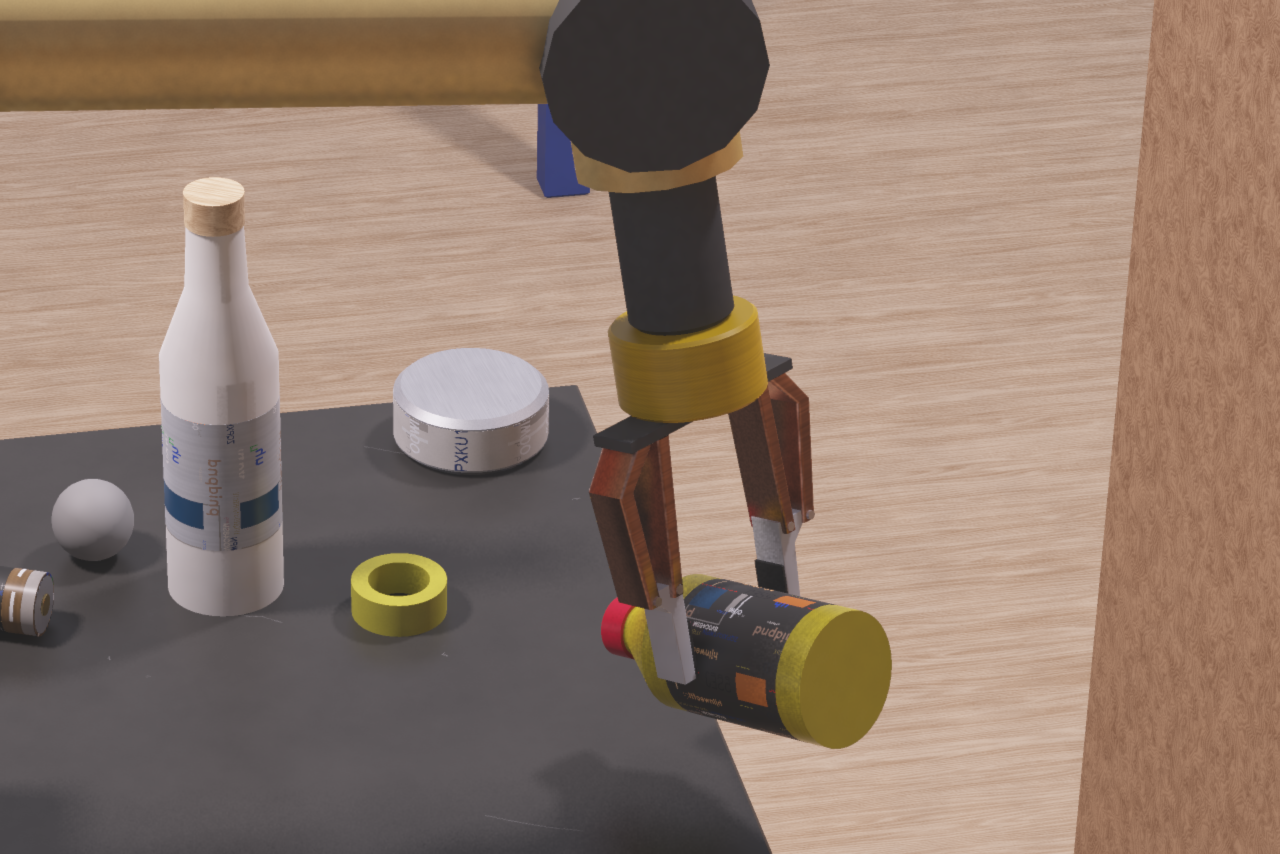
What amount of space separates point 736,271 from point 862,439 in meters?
0.322

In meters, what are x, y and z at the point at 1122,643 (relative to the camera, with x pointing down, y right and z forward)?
(0.128, 0.286, 2.560)

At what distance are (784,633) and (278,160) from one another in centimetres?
236.4

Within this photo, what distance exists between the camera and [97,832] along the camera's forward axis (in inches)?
80.95

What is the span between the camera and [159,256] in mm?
4123

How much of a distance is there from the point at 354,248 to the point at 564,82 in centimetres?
226.5

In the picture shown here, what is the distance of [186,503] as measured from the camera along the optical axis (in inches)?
86.07

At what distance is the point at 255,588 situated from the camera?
2.214m

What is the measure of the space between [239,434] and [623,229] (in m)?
0.292

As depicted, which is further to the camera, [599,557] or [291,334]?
[291,334]

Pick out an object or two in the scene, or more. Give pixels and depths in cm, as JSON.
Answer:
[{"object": "battery", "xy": [25, 600], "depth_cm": 217.7}, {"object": "bottle", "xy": [768, 661], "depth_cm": 199.8}]

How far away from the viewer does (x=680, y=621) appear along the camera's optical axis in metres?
2.013

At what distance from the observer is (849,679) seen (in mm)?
2010

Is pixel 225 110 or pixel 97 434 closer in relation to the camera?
pixel 97 434

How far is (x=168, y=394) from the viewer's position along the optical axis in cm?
216.2

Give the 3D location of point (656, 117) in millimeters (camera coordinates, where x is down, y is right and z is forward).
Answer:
(-137, 7, 1910)

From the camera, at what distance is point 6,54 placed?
5.978ft

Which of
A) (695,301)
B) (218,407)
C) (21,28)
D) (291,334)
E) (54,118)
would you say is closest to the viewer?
(21,28)
